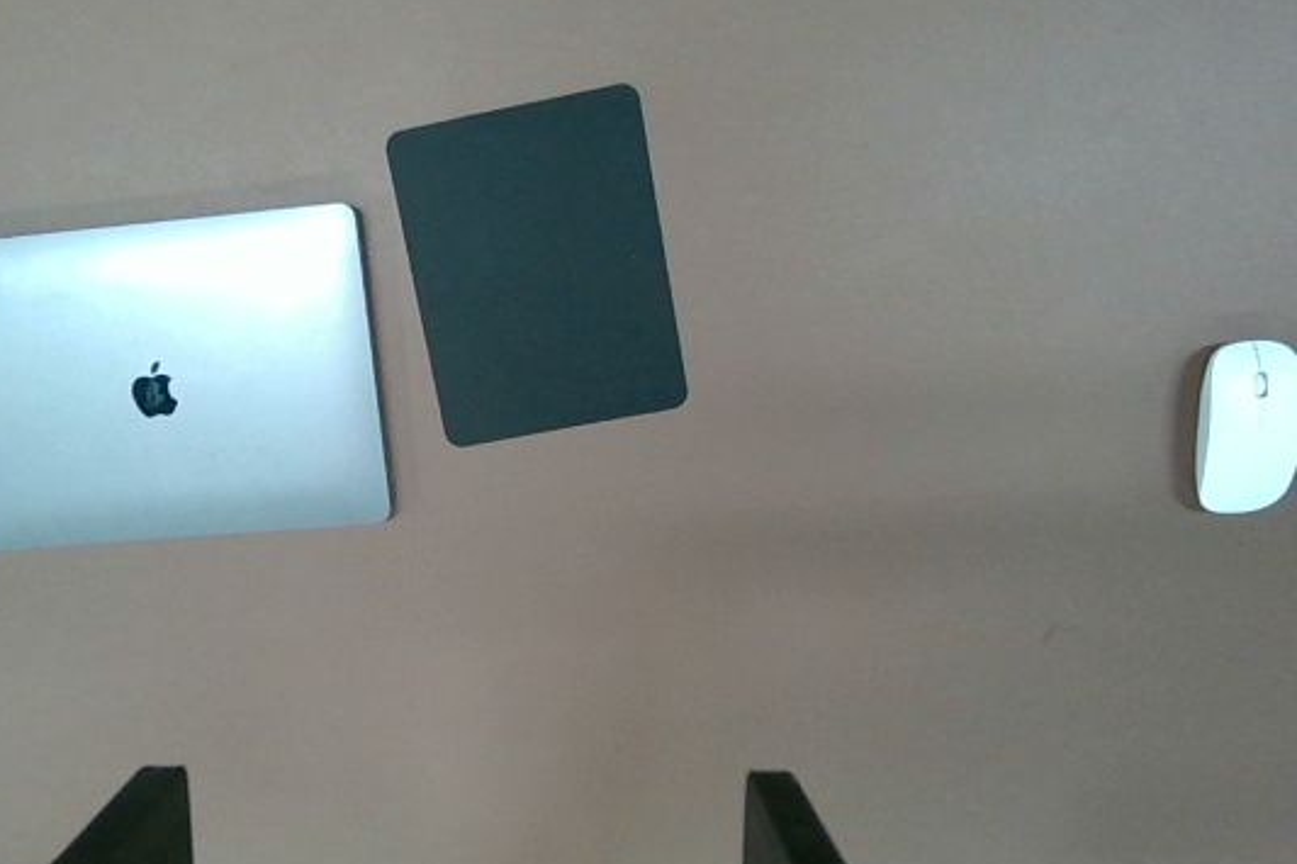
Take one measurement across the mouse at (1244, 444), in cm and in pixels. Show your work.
True size ≈ 11.2 cm
Edge pixels: (1244, 341), (1244, 512)
Size in the image = 512 - 341 = 171 px
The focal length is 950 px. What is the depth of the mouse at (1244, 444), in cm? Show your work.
Distance = focal length · true size / size in the image = 950 · 11.2 / 171 = 62.2 cm
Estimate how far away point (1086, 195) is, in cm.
59.2
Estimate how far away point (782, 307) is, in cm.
61.3
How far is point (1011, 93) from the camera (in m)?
0.582
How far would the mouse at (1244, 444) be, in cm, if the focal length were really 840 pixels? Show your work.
Distance = focal length · true size / size in the image = 840 · 11.2 / 171 = 55.0 cm
